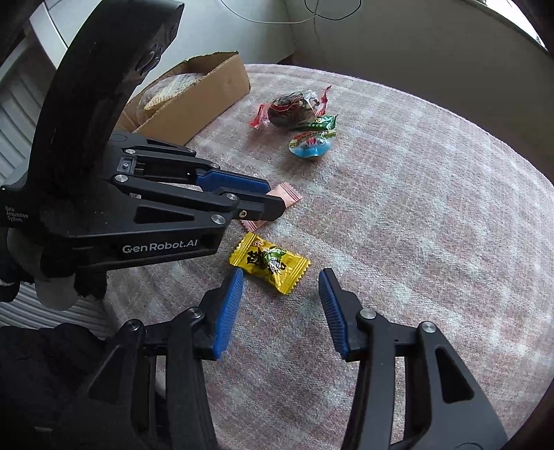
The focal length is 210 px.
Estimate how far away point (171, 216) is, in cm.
8.3
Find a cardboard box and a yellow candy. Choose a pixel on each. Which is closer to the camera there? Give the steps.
Cardboard box: at (225, 83), depth ~ 22.2 cm
Yellow candy: at (281, 268), depth ~ 13.4 cm
Depths: 13.4 < 22.2
Closer: yellow candy
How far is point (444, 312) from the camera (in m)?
0.100
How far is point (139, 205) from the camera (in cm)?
7.3
